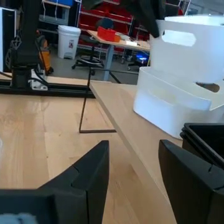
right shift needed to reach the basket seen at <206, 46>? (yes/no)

yes

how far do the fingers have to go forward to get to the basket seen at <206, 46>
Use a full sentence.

In the gripper's forward direction, the gap from the tips to the basket seen at <206, 46> measures 190 millimeters.

